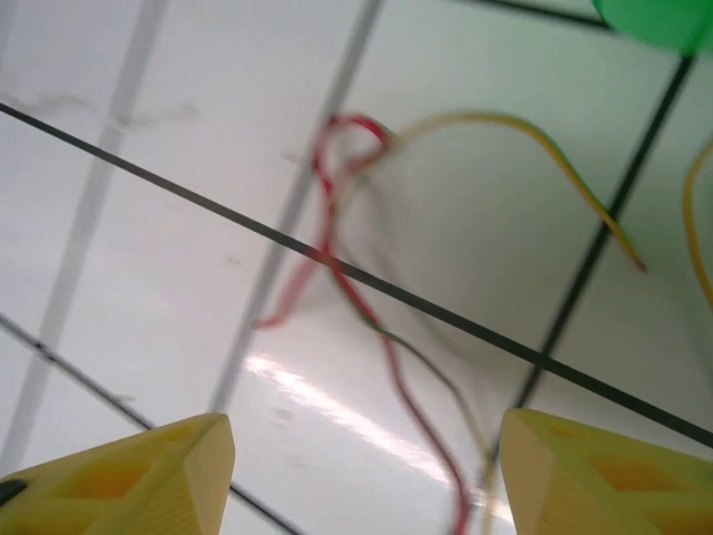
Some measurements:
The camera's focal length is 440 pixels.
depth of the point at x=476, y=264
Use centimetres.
About 14.3 centimetres.
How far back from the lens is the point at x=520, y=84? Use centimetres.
About 13.8 centimetres.
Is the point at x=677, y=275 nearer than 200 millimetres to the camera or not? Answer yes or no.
Yes.
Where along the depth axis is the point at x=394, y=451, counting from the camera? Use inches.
About 6.0 inches.
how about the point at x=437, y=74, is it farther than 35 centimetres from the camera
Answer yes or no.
No.
